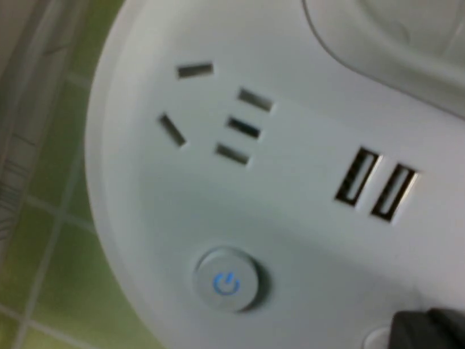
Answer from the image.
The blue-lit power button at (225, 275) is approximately 1.5 cm in width.
